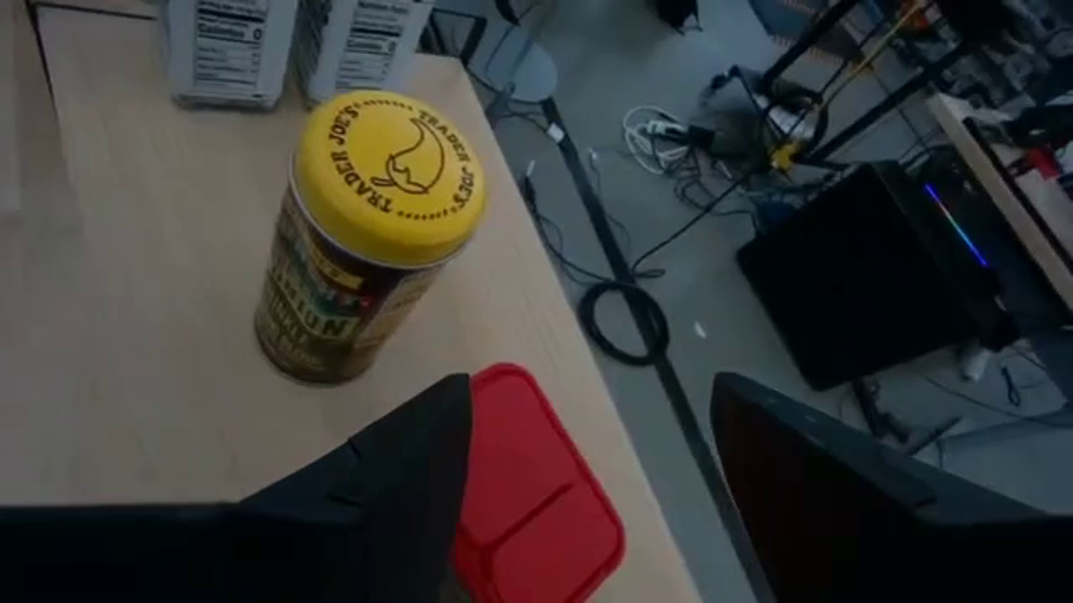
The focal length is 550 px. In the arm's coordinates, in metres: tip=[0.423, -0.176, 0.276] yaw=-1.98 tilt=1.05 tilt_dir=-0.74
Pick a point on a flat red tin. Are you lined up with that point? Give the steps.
Flat red tin: at (535, 501)
Spot straight below the gripper: (492, 463)
Offset right in the picture ≈ 0.014 m
Offset up in the picture ≈ -0.008 m
Picture right, in the arm's axes = (cos(yaw), sin(yaw)) = (cos(-1.98), sin(-1.98)) = (-0.398, -0.917)
Picture up, in the arm's axes = (-sin(yaw), cos(yaw)) = (0.917, -0.398)
Move = offset right × picture right + offset up × picture up = 0.014 × (-0.398, -0.917) + (-0.008) × (0.917, -0.398) = (-0.013, -0.010) m
Goal = tip + move = (0.423, -0.176) + (-0.013, -0.010) = (0.410, -0.186) m
Length of the move = √((-0.013)² + (-0.010)²) = 0.016 m
Lined up (within 0.02 m)? 0.016 < 0.02, so yes
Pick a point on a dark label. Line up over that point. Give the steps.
Dark label: at (326, 292)
Spot straight below the gripper: (492, 463)
Offset right in the picture ≈ -0.050 m
Offset up in the picture ≈ 0.039 m
Picture right, in the arm's axes = (cos(yaw), sin(yaw)) = (cos(-1.98), sin(-1.98)) = (-0.398, -0.917)
Picture up, in the arm's axes = (-sin(yaw), cos(yaw)) = (0.917, -0.398)
Move = offset right × picture right + offset up × picture up = -0.050 × (-0.398, -0.917) + 0.039 × (0.917, -0.398) = (0.056, 0.030) m
Goal = tip + move = (0.423, -0.176) + (0.056, 0.030) = (0.479, -0.146) m
Length of the move = √(0.056² + 0.030²) = 0.064 m
Lined up before moving (within 0.02 m)? 0.064 ≥ 0.02, so no
